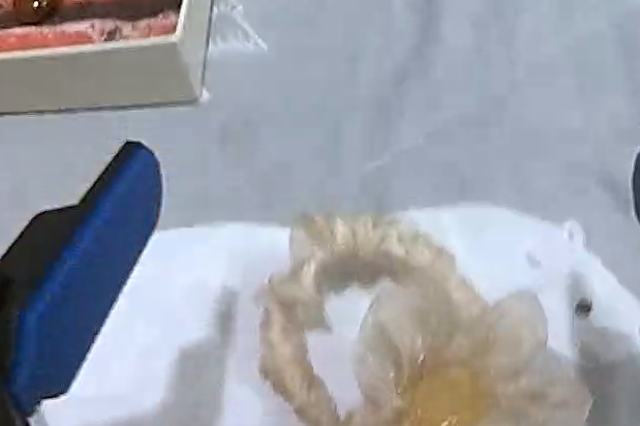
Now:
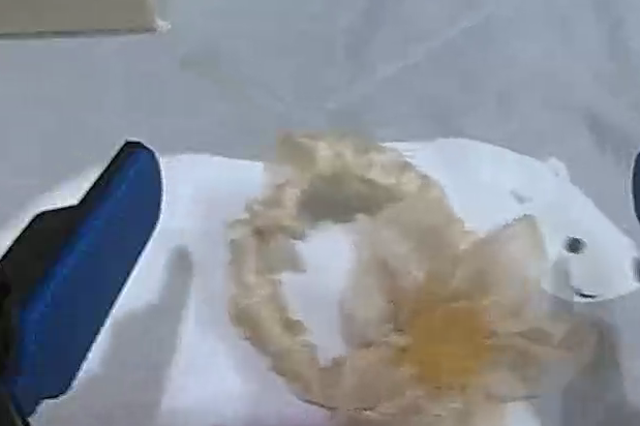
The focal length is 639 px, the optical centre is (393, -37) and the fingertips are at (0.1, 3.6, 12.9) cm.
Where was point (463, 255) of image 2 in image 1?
[469, 323]
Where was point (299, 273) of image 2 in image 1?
[324, 332]
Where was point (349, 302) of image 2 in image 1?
[365, 362]
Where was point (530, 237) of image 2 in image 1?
[534, 307]
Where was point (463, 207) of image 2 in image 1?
[476, 273]
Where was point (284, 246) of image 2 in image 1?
[310, 309]
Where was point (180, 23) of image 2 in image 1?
[221, 93]
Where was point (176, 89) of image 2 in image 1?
[217, 158]
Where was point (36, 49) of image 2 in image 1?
[90, 121]
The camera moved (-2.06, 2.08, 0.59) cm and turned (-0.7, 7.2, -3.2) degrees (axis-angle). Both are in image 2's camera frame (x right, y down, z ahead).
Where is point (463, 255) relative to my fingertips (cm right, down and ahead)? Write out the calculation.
In image 1: (469, 323)
Lens distortion: large, but it has little effect on this depth
Corrected for the turn = (469, 323) rotated by (0.7, -7.2, 3.2) degrees = (368, 312)
Disparity in x = 368 - 463 = -95 px
Pixels from centre = 368 - 393 = -25 px
Depth = (focal length × move right - pixels from centre × move ahead) / disparity = (639 × (-2.06) - (-25) × 0.59) / (-95) = (-1316.34 - (-14.75)) / (-95) = -1301.59 / (-95) = 13.7 cm
Right of the camera ≈ 1.6 cm
Down from the camera ≈ 6.8 cm
From the fingertips = (right, down, depth) - fingertips = (1.6, 6.8, 13.7) - (0.1, 3.6, 12.9) = (1.5, 3.2, 0.8) cm
Between the fingers? no
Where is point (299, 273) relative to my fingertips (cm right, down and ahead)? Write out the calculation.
In image 1: (324, 332)
Lens distortion: large, but it has little effect on this depth
Corrected for the turn = (324, 332) rotated by (0.7, -7.2, 3.2) degrees = (221, 324)
Disparity in x = 221 - 299 = -78 px
Pixels from centre = 221 - 393 = -172 px
Depth = (focal length × move right - pixels from centre × move ahead) / disparity = (639 × (-2.06) - (-172) × 0.59) / (-78) = (-1316.34 - (-101.48)) / (-78) = -1214.86 / (-78) = 15.6 cm
Right of the camera ≈ -2.5 cm
Down from the camera ≈ 8.3 cm
From the fingertips = (right, down, depth) - fingertips = (-2.5, 8.3, 15.6) - (0.1, 3.6, 12.9) = (-2.6, 4.7, 2.7) cm
Between the fingers? no
